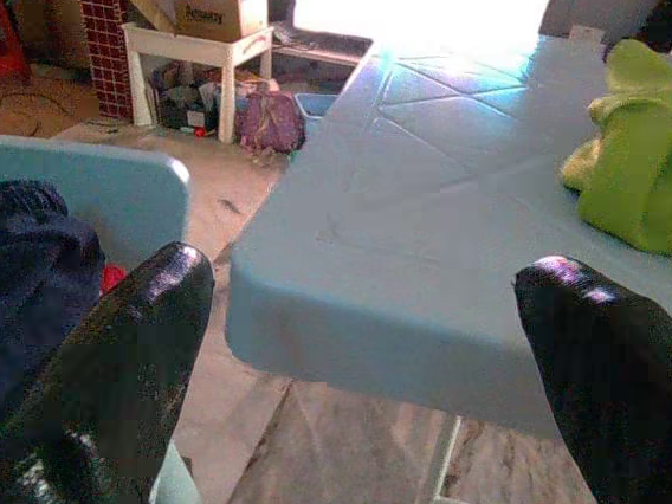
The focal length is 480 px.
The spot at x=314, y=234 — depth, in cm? The spot at x=314, y=234 sits about 18.0 cm away.
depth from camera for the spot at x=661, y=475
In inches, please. Its depth is about 2.5 in.
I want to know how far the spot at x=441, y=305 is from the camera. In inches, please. 6.3 in.
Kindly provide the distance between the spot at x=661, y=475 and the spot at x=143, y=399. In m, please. ~0.071 m
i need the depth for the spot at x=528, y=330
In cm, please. 10.2 cm from the camera.
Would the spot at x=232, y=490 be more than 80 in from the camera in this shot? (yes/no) no
